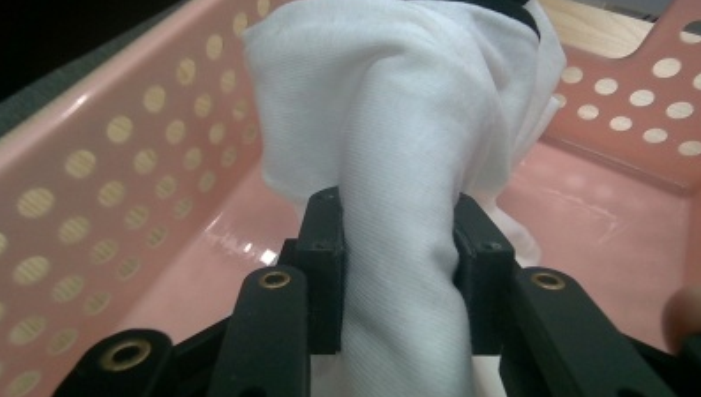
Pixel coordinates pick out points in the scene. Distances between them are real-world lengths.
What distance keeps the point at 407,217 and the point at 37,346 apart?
0.427 feet

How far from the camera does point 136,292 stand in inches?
6.02

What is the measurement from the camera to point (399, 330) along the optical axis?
0.209 feet

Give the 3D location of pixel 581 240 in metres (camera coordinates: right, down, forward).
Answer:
(0.103, 0.019, 0.168)

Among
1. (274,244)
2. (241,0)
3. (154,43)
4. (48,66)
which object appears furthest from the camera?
(48,66)

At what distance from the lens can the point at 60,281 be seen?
122 mm

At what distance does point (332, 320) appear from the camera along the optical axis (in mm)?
70

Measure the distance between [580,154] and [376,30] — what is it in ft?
0.518

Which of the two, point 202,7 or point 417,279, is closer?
point 417,279

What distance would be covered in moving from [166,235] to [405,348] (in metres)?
0.125

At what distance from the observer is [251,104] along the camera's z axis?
0.171m

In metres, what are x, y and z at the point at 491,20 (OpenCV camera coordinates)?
(0.035, -0.044, 0.094)

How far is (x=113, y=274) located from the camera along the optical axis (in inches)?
5.50

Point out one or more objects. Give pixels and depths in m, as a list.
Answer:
- white cloth [398,131]: 0.075 m

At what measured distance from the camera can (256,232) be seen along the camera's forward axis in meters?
0.173

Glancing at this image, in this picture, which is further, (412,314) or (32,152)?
(32,152)

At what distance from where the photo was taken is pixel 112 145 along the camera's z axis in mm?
120
